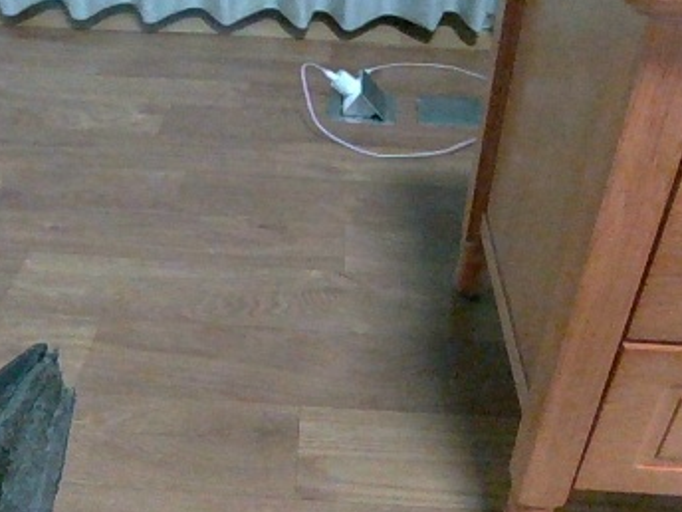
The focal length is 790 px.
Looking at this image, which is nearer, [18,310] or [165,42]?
[18,310]

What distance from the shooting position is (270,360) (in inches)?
35.15

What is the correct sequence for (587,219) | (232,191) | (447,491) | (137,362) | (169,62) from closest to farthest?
(587,219) < (447,491) < (137,362) < (232,191) < (169,62)

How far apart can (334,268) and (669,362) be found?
547 millimetres

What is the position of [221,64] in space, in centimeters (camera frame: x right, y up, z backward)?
(-23.6, 37.5, -152.7)

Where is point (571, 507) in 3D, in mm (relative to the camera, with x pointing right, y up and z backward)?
(214, -233, -756)

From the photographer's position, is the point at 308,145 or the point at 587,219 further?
the point at 308,145

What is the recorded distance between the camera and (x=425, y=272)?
3.420ft

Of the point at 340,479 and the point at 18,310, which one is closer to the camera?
the point at 340,479

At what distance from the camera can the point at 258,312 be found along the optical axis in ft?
3.136

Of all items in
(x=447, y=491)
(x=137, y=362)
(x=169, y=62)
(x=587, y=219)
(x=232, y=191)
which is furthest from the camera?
(x=169, y=62)

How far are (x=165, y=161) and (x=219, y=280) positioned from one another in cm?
30.7

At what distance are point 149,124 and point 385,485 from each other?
789 mm

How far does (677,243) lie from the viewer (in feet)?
1.584

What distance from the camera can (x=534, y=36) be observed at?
0.690m

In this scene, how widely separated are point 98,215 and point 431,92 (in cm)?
69.3

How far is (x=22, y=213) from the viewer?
107.9cm

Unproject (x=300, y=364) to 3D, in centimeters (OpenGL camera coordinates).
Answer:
(-4.6, -12.0, -89.3)

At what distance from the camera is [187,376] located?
34.04 inches

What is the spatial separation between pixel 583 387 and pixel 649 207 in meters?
0.150

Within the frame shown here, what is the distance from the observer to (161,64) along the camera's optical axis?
59.37 inches

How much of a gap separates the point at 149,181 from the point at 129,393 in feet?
1.375

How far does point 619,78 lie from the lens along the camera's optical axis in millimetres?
443
